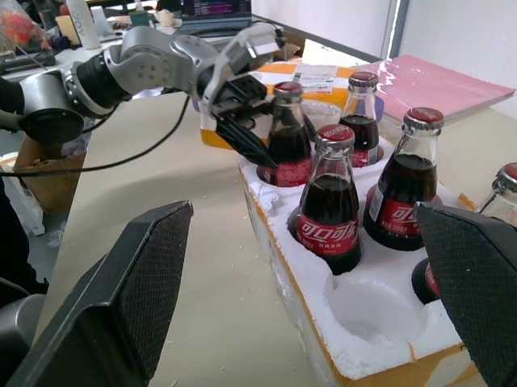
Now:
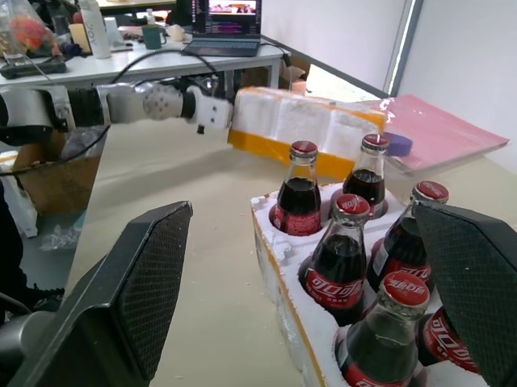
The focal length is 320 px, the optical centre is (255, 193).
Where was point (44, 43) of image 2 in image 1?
[32, 38]
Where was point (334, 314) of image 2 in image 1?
[326, 260]
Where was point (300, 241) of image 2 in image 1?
[290, 191]
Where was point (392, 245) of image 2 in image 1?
[385, 187]
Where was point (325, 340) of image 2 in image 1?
[315, 284]
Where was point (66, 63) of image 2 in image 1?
[56, 56]
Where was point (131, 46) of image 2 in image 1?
[120, 35]
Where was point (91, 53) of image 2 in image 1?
[81, 45]
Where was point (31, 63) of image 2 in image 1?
[20, 58]
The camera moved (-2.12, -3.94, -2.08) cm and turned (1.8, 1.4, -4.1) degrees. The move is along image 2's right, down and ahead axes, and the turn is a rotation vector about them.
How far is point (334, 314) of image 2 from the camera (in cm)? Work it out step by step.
Match in image 1: (326, 260)
Lens distortion: small
Without the rotation = (326, 260) rotated by (-1.8, -1.4, 4.1) degrees = (313, 275)
Shift in y = 275 − 314 = -39 px
Pixels from centre = 275 − 193 = 82 px
Depth = (focal length × move down − pixels from centre × move ahead) ÷ shift = (320 × (-3.94) − 82 × (-2.08)) ÷ (-39) = (-1260.8 − (-170.56)) ÷ (-39) = -1090.24 ÷ (-39) = 28.0 cm
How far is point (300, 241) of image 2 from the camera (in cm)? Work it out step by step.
Match in image 1: (290, 191)
Lens distortion: small
Without the rotation = (290, 191) rotated by (-1.8, -1.4, 4.1) degrees = (282, 203)
Shift in y = 203 − 241 = -38 px
Pixels from centre = 203 − 193 = 10 px
Depth = (focal length × move down − pixels from centre × move ahead) ÷ shift = (320 × (-3.94) − 10 × (-2.08)) ÷ (-38) = (-1260.8 − (-20.8)) ÷ (-38) = -1240 ÷ (-38) = 32.6 cm
